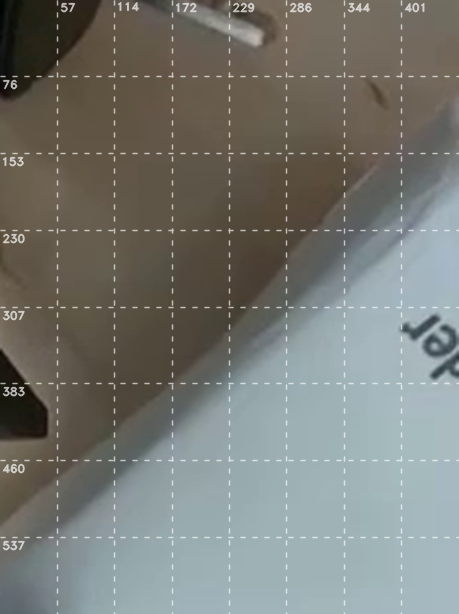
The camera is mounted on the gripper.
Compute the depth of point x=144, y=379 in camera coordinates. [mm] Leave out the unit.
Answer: 116
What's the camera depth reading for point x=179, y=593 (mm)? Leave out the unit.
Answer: 96
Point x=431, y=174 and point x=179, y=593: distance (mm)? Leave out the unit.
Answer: 54
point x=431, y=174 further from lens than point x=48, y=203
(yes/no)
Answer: No.
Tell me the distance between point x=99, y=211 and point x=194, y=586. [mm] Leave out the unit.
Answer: 46
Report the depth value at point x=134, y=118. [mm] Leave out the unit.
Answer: 100
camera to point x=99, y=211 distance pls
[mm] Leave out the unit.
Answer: 105
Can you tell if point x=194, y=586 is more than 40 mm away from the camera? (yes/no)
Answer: Yes.
